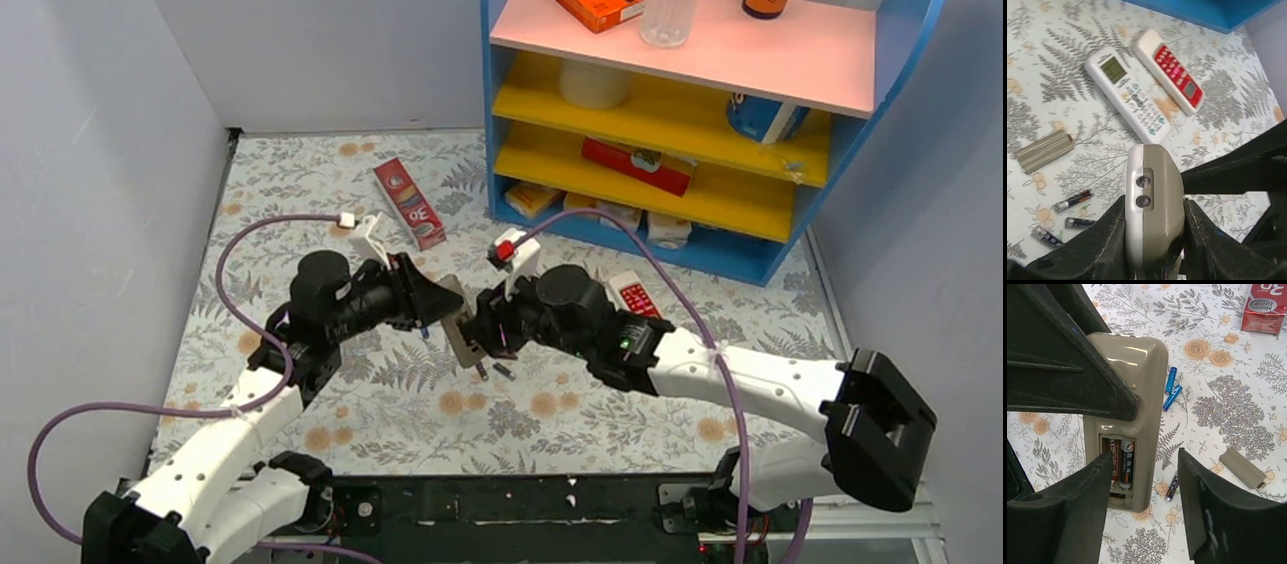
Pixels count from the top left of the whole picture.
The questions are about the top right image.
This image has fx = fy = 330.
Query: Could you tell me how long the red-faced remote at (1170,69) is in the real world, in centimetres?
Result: The maximum extent of the red-faced remote at (1170,69) is roughly 13.0 cm.
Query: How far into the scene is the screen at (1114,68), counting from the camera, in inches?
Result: The distance from the camera to the screen at (1114,68) is 15.1 in.
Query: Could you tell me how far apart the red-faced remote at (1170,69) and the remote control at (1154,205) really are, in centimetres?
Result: Going straight from the red-faced remote at (1170,69) to the remote control at (1154,205) covers 38.0 cm.
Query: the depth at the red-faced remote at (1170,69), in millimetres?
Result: The red-faced remote at (1170,69) is at a depth of 459 mm.
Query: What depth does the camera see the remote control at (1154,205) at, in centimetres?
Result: The range from the camera to the remote control at (1154,205) is 11.0 cm.
